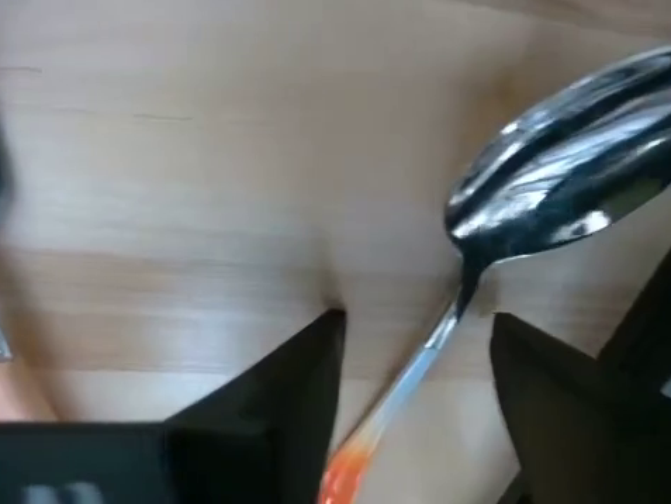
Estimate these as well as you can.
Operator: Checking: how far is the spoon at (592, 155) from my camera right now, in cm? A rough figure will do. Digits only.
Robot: 8
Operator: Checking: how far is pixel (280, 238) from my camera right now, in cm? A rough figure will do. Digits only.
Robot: 10
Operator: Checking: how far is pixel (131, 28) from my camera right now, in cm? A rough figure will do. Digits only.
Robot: 7
